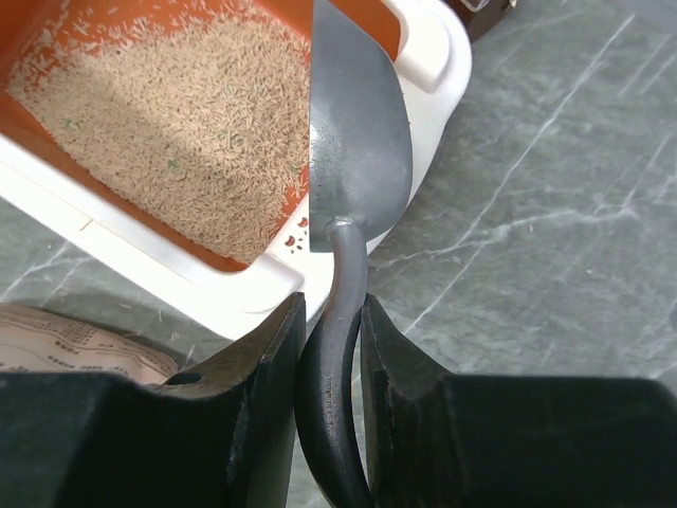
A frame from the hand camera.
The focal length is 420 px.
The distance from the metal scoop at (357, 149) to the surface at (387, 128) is 1.5cm.
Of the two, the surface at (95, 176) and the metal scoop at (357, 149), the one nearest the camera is the metal scoop at (357, 149).
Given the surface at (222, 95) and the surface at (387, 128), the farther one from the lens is the surface at (222, 95).
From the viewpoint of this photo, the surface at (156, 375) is 30.6cm away.
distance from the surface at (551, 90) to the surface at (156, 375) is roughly 45.3cm
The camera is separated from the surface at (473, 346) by 41.1cm.
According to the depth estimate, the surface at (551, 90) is 42.5cm from the camera.
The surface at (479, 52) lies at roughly 41.9cm from the camera.
